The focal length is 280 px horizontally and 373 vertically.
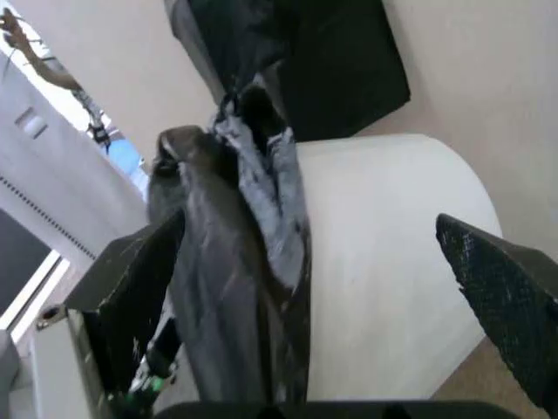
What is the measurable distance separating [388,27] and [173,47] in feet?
1.181

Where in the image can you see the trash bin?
[384,270]

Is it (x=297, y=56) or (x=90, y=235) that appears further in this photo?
(x=90, y=235)

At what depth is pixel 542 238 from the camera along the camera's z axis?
417 mm

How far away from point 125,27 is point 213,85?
0.212m

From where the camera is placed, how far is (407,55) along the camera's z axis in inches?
13.59

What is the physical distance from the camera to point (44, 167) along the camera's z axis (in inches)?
45.52

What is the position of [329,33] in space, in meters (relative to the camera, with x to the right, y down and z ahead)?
(0.064, -0.158, 0.335)

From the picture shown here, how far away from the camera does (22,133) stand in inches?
42.95

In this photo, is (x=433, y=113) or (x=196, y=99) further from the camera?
(x=196, y=99)

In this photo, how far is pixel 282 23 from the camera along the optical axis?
34.6 centimetres

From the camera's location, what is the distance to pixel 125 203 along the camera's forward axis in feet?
4.627

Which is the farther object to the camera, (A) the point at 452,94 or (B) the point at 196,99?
(B) the point at 196,99

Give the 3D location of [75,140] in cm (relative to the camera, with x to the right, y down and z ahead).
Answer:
(-87.5, -23.3, 122.6)

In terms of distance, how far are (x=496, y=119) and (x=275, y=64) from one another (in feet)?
0.928

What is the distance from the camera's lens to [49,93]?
3.781 feet

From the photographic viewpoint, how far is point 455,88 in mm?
344

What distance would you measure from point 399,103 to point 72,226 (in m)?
1.413
